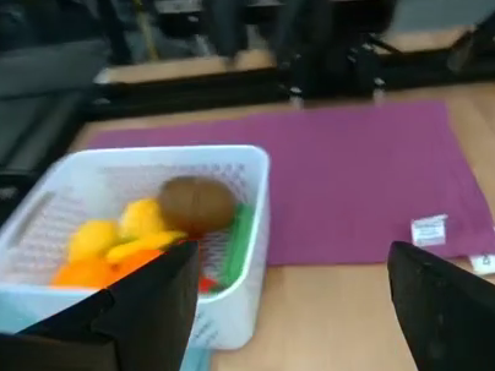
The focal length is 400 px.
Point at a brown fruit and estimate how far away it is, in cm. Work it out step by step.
Pixel: (196, 198)
Edge pixels: (159, 206), (235, 206)
Span in the image = 235 − 159 = 76 px
Real span ≈ 6.3 cm
Distance from the camera = focal length × real span / span in the image = 400 × 6.3 / 76 = 33.2 cm
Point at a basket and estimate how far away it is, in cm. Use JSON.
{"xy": [98, 179], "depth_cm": 37.6}
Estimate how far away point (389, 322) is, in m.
0.29
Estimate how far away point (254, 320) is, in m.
0.29
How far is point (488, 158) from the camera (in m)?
0.40
